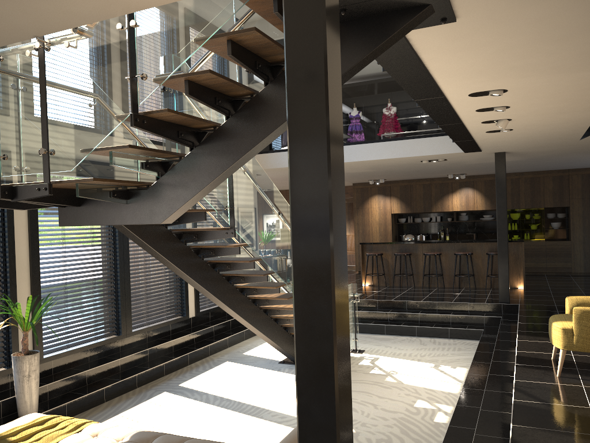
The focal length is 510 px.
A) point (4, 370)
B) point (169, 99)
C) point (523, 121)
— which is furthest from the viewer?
point (523, 121)

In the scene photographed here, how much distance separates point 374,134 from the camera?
110 feet

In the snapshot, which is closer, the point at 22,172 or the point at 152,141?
the point at 22,172

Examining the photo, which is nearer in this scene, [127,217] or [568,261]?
[127,217]

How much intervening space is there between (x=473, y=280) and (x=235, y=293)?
6932mm

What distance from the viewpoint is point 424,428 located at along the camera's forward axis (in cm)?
510

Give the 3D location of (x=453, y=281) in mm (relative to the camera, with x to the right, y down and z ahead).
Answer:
(3439, 1153, 11069)

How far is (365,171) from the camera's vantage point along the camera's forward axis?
462 inches

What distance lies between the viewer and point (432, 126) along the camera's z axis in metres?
30.7

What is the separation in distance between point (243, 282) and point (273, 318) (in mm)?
1226

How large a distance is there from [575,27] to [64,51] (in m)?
3.15

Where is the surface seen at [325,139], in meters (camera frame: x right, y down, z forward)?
(0.12, -0.34, 1.95)

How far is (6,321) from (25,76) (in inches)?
136

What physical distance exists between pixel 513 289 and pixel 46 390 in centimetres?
891

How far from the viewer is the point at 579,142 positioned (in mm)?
8215

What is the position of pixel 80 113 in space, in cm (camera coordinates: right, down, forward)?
(-129, -69, 308)

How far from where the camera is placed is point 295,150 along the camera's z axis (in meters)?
2.00

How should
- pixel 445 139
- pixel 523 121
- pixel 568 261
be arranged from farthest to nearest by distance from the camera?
pixel 568 261
pixel 445 139
pixel 523 121

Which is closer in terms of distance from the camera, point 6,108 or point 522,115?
point 6,108

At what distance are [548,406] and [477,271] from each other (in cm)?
740

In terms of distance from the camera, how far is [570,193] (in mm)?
12998

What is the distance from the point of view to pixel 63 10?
8.73 feet

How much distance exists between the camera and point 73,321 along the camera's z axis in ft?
21.5
